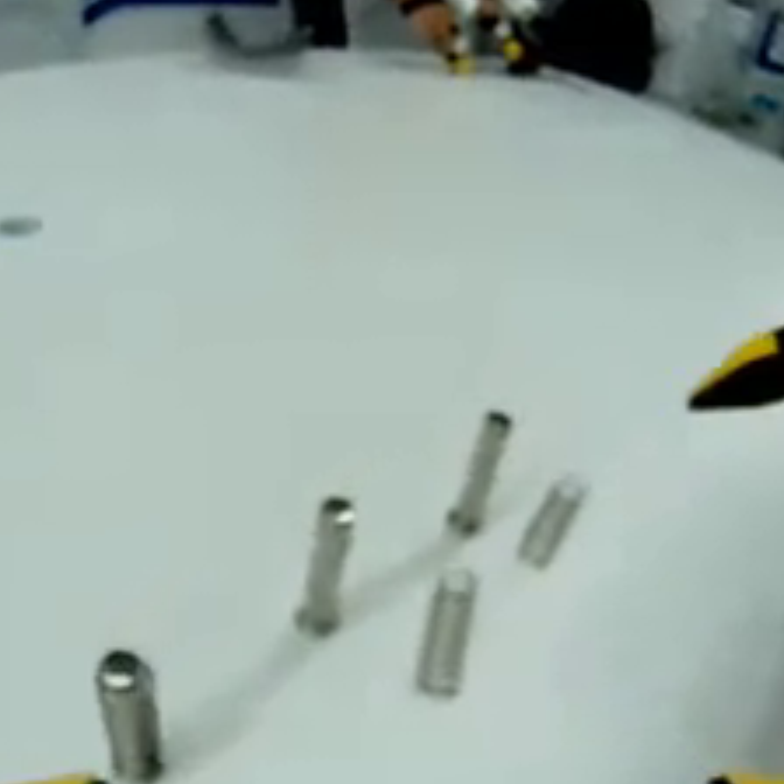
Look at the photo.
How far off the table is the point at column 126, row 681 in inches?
2.2 inches
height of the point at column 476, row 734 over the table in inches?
0.0 inches
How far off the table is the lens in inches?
8.6 inches
